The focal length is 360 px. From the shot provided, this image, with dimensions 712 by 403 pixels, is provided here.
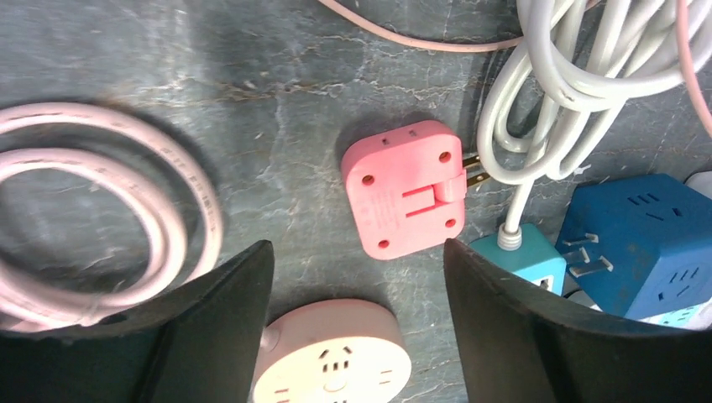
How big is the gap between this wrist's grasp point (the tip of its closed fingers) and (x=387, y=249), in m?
0.04

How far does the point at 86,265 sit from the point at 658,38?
0.27 m

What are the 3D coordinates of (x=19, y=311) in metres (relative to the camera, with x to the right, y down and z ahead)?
(-0.147, 0.047, 0.155)

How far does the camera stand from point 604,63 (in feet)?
0.44

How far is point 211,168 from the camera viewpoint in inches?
6.23

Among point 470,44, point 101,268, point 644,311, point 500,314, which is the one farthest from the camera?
point 644,311

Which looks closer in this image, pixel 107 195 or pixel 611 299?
pixel 107 195

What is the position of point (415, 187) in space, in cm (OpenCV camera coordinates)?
(2.5, -0.7, 16.8)

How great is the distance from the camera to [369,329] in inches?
8.27

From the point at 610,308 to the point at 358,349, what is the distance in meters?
0.14

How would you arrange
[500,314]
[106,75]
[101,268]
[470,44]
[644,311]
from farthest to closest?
[644,311], [101,268], [470,44], [106,75], [500,314]

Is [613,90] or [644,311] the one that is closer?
[613,90]

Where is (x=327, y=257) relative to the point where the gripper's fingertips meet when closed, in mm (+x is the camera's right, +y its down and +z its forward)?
(-17, 12, 53)

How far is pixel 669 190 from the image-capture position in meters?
0.20

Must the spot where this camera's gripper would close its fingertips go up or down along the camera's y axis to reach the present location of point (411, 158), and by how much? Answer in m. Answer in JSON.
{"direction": "up", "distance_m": 0.038}

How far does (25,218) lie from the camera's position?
153mm

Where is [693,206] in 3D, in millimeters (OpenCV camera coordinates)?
(176, 2, 191)

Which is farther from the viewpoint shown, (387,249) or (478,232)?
(478,232)

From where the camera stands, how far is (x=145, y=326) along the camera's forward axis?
6.7 cm

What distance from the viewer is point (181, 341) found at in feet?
0.24

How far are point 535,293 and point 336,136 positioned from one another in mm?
105

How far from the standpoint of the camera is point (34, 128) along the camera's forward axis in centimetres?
13.4

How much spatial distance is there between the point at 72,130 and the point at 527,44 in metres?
0.17

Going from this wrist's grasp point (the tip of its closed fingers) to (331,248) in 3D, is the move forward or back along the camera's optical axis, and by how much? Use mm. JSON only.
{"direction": "forward", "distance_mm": 51}

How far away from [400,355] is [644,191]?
0.17 m

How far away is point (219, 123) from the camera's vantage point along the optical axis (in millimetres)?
148

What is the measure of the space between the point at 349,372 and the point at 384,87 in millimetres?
167
